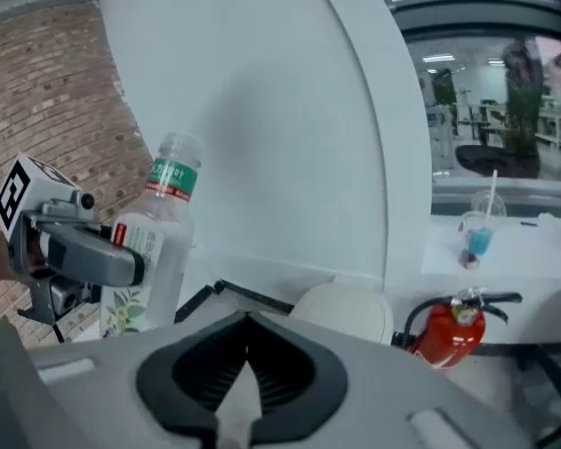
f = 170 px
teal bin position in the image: Teal bin not found.
